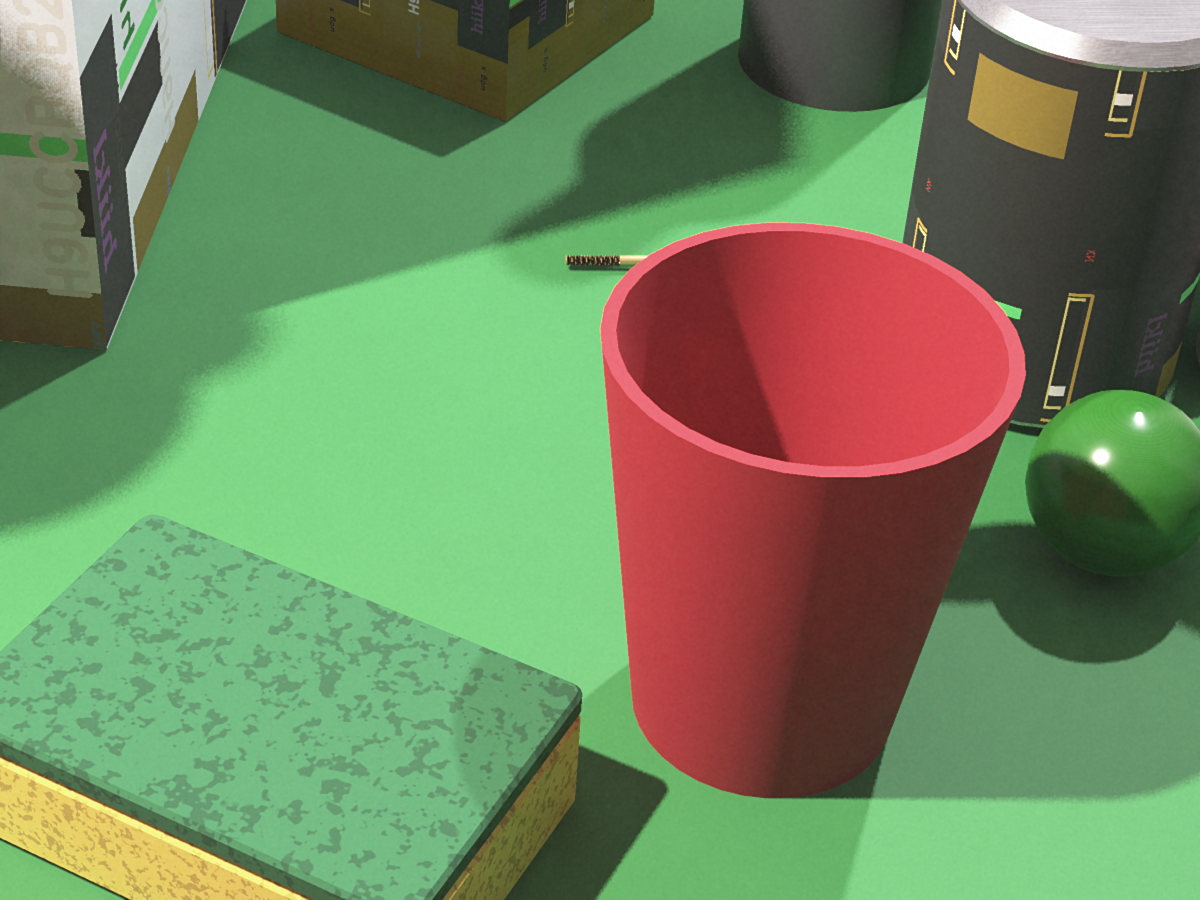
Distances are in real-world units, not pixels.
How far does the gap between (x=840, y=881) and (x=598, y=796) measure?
0.052 metres

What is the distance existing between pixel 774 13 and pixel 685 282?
0.243 metres

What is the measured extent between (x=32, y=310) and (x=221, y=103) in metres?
0.126

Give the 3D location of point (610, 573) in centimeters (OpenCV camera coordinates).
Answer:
(0.2, 2.8, 52.5)

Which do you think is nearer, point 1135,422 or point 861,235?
point 861,235

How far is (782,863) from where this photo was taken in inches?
18.14

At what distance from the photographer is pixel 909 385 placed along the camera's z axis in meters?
0.470

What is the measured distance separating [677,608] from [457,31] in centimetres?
27.5

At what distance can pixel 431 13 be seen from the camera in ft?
2.191

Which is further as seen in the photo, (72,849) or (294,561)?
(294,561)

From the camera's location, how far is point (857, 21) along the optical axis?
2.202 feet

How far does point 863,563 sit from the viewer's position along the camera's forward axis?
1.385 ft

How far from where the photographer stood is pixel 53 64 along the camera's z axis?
0.527 meters

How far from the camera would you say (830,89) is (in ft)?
2.250

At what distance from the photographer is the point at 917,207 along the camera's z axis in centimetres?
56.5

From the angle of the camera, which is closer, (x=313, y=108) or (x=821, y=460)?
(x=821, y=460)

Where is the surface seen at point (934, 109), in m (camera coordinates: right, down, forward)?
(0.080, -0.081, 0.547)
